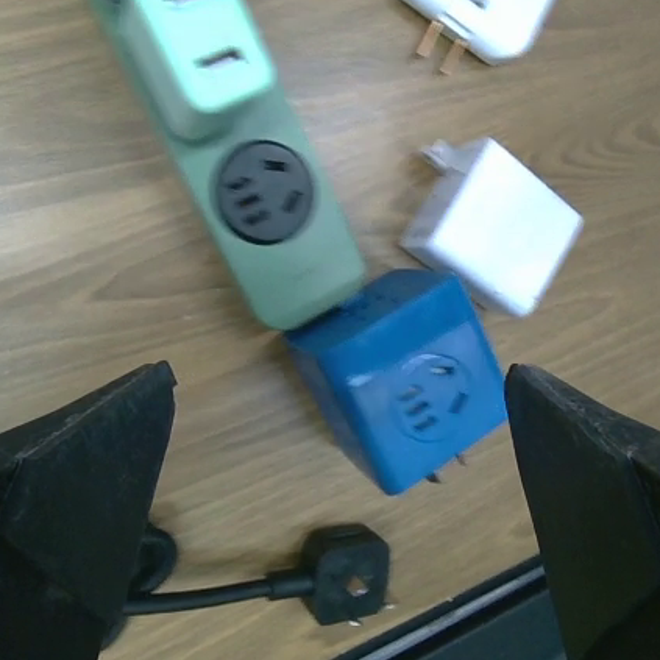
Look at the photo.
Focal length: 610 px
**Should the camera pan left to bring the plug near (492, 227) to the centre of the shot?
a) yes
b) no**
b)

**Mirror the photo across its vertical centre line. From the green power strip, which way is the plug now, left or right?
a) left
b) right**
a)

**Working right-to-left across the frame, which of the blue cube socket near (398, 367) and the green power strip gets handled last, the green power strip or the blue cube socket?
a) the blue cube socket
b) the green power strip**
b)

**A scanner reads this picture one horizontal line at a time, beginning with the bottom line. Which of the blue cube socket or the plug does it reach first?
a) the plug
b) the blue cube socket**
b)

**If this image were a map with north pointing down, which of the plug or the blue cube socket would lie further north?
a) the blue cube socket
b) the plug**
a)

